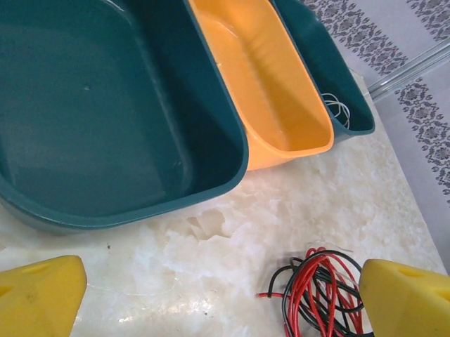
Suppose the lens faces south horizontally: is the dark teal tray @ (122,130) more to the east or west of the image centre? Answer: East.
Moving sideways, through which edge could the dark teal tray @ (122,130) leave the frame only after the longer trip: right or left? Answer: Right.
